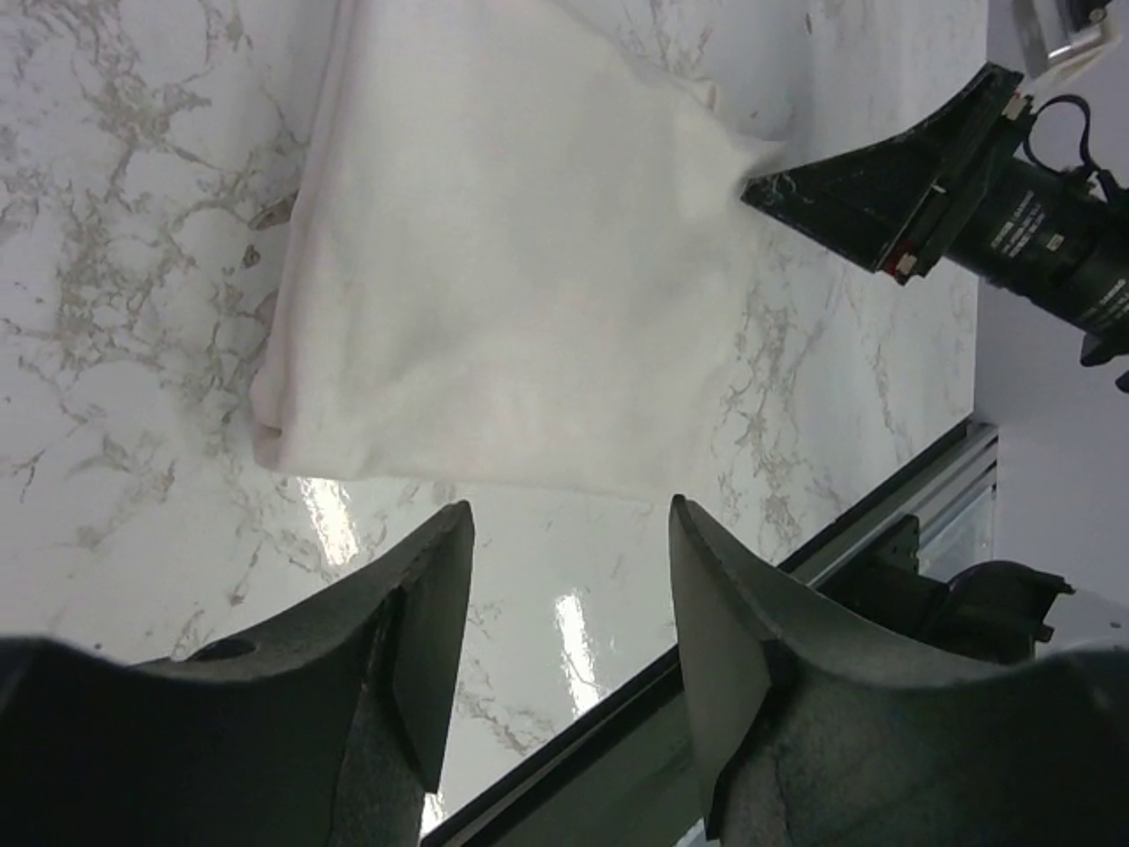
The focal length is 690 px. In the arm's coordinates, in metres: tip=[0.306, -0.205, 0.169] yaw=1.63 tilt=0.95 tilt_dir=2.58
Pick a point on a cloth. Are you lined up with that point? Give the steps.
Cloth: pixel (519, 272)
Going straight down, the gripper lands at: (339, 434)
Gap right in the picture ~ 0.077 m
Gap up in the picture ~ 0.060 m
Picture right, in the arm's axes = (cos(yaw), sin(yaw)) = (cos(1.63), sin(1.63)) = (-0.059, 0.998)
Picture up, in the arm's axes = (-sin(yaw), cos(yaw)) = (-0.998, -0.059)
Move = gap right * picture right + gap up * picture up = 0.077 * (-0.059, 0.998) + 0.060 * (-0.998, -0.059) = (-0.064, 0.073) m
Goal = tip + move = (0.306, -0.205) + (-0.064, 0.073) = (0.242, -0.132) m
Distance to move = sqrt((-0.064)**2 + 0.073**2) = 0.097 m
Lined up (within 0.02 m)? 0.097 >= 0.02, so no
